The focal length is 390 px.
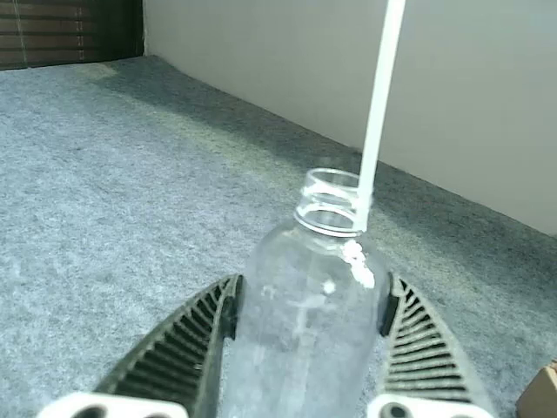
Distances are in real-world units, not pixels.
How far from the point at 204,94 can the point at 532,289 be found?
0.485 meters

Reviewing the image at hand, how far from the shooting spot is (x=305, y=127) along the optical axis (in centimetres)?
54.7

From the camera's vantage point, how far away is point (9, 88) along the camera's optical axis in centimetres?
50.4

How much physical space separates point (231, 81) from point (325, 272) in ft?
1.791

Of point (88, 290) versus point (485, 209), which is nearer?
point (88, 290)

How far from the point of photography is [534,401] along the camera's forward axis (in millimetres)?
217

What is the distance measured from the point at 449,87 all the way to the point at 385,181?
0.390ft

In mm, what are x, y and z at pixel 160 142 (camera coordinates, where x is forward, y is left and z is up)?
(448, 146, 77)

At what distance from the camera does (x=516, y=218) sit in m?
0.425

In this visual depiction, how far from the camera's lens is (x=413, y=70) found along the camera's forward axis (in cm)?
43.4

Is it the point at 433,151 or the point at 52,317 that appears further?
the point at 433,151

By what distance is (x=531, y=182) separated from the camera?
0.403 meters

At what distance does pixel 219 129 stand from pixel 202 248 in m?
0.233

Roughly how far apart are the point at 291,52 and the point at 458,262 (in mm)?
337

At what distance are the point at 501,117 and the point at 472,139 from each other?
0.035 meters

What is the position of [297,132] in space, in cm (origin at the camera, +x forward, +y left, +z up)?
(52.8, -1.1, 10.4)

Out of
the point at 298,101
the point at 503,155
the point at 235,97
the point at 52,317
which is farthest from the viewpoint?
the point at 235,97

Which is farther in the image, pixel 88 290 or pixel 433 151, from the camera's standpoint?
pixel 433 151

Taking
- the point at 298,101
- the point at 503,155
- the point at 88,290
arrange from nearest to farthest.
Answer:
the point at 88,290 → the point at 503,155 → the point at 298,101

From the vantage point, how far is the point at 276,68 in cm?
54.2

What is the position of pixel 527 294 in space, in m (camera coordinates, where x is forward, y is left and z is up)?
(0.328, -0.199, -0.071)

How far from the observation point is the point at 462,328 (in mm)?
285

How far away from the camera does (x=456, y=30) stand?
1.300 feet
